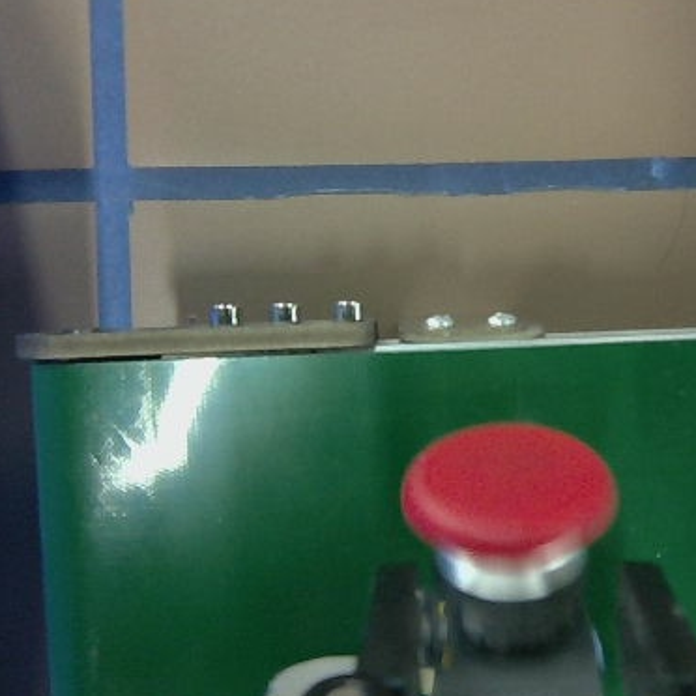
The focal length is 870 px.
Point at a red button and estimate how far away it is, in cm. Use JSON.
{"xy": [500, 491], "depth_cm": 16.9}
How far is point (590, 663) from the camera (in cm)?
15.6
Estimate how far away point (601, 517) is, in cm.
16.4
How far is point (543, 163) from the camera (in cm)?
26.5
